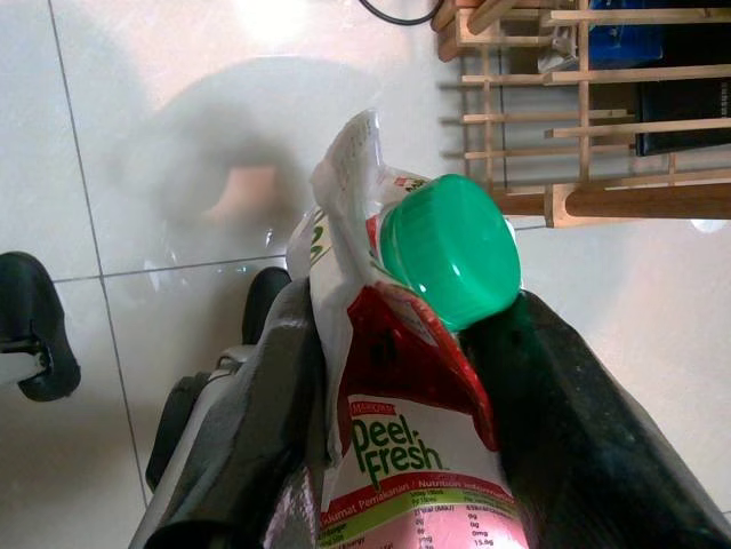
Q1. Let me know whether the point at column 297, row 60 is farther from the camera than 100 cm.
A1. Nope.

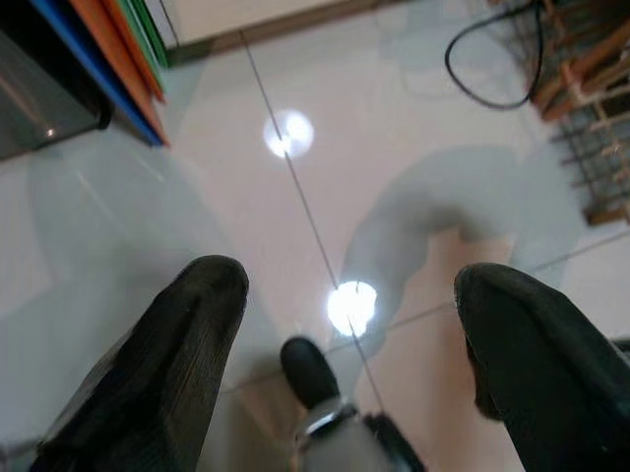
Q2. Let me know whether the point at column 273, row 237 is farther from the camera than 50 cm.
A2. Yep.

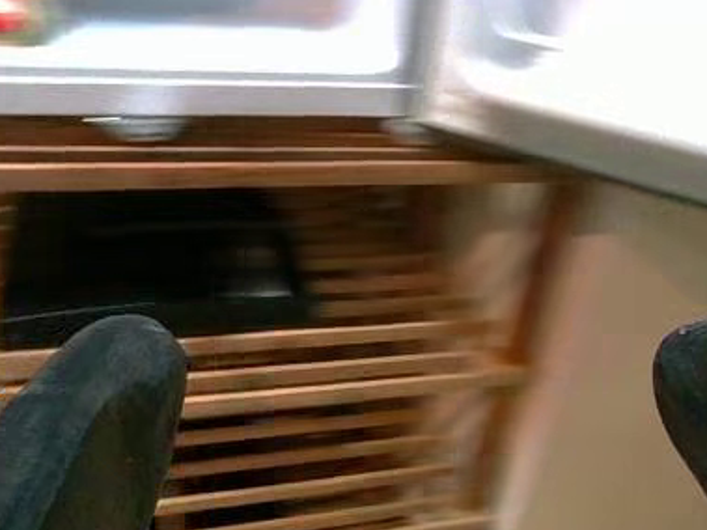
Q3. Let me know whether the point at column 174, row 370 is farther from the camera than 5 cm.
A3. Yep.

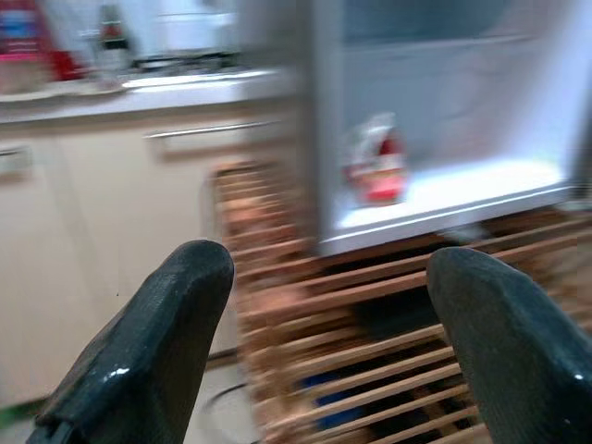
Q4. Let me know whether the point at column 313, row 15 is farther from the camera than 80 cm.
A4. Nope.

